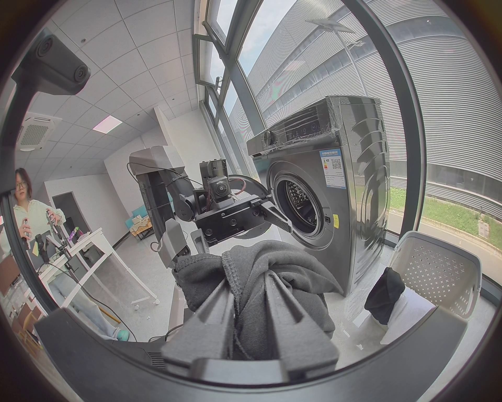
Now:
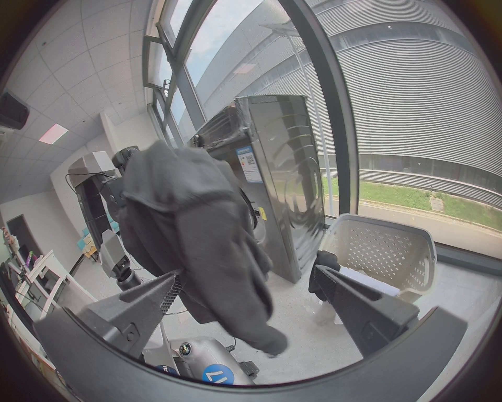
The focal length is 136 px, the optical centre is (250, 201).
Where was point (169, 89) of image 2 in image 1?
[222, 87]
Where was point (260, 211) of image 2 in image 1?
[332, 217]
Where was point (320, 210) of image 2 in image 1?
[384, 223]
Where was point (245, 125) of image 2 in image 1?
[336, 126]
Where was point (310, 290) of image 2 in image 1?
[366, 306]
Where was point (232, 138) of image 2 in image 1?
[318, 138]
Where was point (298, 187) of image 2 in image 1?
[369, 196]
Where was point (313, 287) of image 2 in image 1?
[372, 304]
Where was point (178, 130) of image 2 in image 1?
[230, 126]
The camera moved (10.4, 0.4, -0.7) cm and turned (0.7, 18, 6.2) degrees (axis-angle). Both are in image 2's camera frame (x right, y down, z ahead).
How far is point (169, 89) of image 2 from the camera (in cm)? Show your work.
Same point in image 1: (222, 87)
Lens distortion: too large to triangulate
Estimated depth ≈ 169.0 cm
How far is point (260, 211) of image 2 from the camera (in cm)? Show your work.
Same point in image 1: (332, 217)
Lens distortion: too large to triangulate
Estimated depth ≈ 47.3 cm
